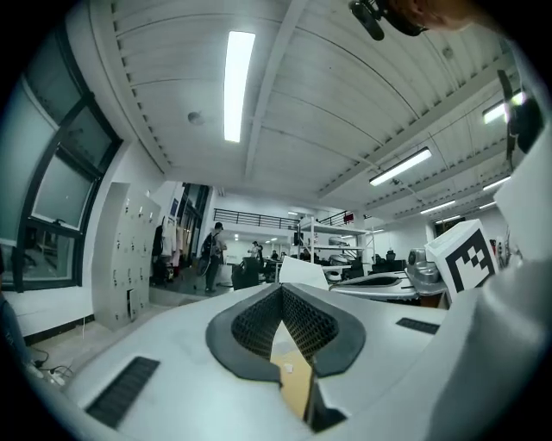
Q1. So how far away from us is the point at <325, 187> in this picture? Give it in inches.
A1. approx. 117.6 in

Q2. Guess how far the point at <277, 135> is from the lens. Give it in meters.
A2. approx. 1.713 m

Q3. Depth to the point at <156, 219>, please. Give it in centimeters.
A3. approx. 173.2 cm

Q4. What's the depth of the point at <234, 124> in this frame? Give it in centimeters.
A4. approx. 117.9 cm

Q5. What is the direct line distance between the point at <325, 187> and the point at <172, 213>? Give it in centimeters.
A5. approx. 393.5 cm

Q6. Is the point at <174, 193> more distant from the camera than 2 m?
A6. yes

